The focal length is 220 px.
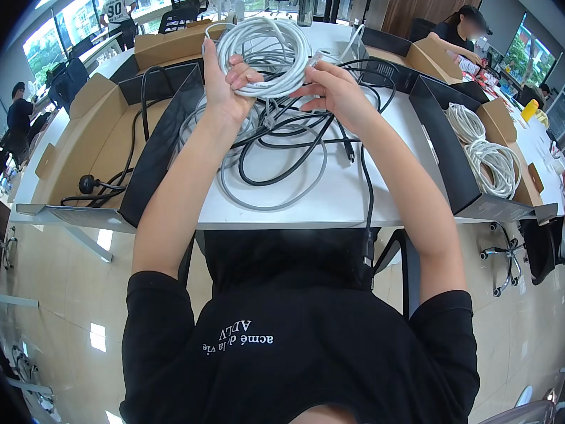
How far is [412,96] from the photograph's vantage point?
42.8cm

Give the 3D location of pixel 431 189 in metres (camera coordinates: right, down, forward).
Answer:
(0.190, -0.030, 0.229)

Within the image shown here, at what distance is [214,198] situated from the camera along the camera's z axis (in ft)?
0.961

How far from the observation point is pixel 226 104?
0.232 metres

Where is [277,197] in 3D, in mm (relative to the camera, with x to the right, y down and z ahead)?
(-7, -20, 298)

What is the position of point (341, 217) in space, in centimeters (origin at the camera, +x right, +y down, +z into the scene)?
(8.0, 0.7, 29.0)

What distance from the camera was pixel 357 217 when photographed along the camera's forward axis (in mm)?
289

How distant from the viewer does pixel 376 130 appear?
0.789 ft

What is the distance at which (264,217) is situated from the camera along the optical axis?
28.5cm

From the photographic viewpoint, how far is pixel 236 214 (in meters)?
0.284

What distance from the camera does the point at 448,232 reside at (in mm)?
224

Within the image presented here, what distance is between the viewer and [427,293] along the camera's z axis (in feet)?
0.765

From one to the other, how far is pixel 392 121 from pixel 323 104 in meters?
0.198

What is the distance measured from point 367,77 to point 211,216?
1.579 feet

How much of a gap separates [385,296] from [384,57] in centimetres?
106.5
